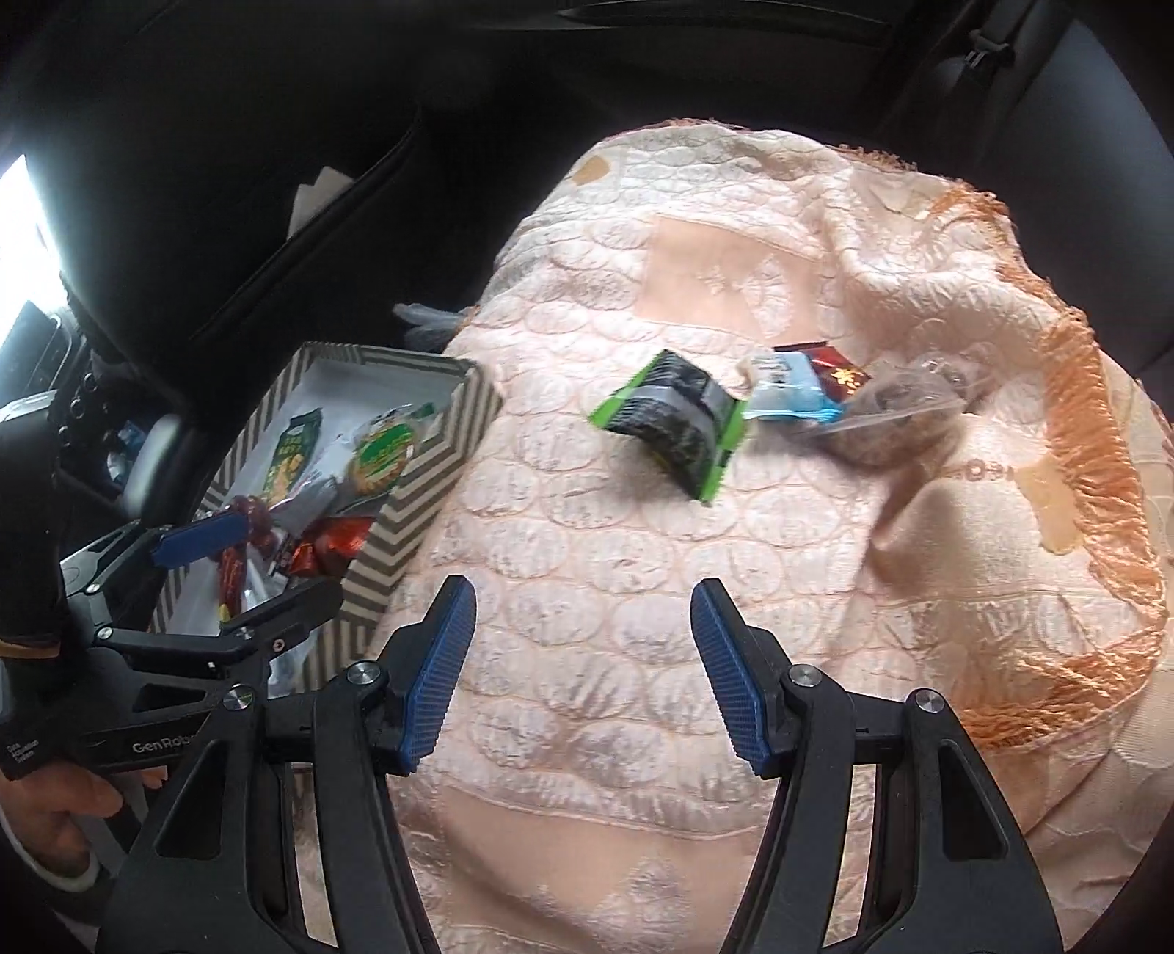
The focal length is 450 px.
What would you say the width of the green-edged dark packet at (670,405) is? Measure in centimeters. ~6 cm
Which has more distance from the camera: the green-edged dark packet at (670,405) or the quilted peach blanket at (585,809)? the green-edged dark packet
